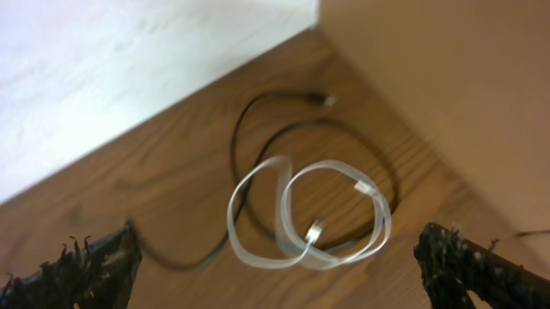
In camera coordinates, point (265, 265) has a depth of 34.1cm.
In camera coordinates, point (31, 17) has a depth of 24.7cm.
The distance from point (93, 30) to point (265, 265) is 32.2cm.
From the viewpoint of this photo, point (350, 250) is 34.0cm away.
